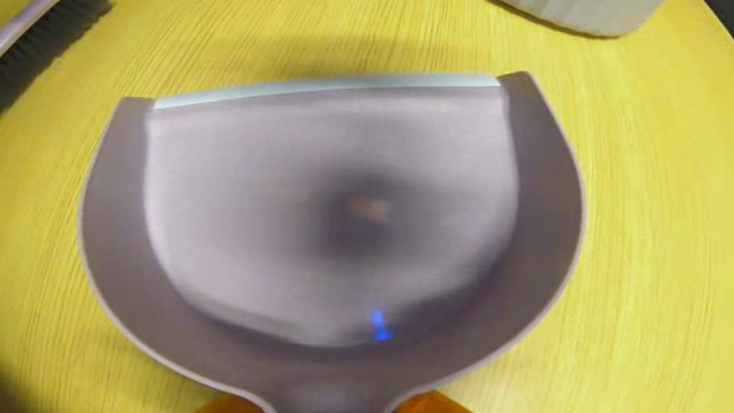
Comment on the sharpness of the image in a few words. Somewhat blurry, with soft detail
How far from the camera would you say the point at (186, 238) is? I need it in centimetres. Format: JSON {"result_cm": 16}
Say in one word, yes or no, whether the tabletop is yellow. Yes
Could you estimate how far the dustpan near (327, 214) is from the camera? I need it in centimetres. Format: JSON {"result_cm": 17}
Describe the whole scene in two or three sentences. A greyish-purple dustpan with a pale strip along its front edge lies on a yellow, wood-grained surface. Part of a dark-bristled brush shows at the upper left, and part of a pale grey object shows at the top right. Bits of orange are visible at the bottom edge, beside the dustpan's handle.
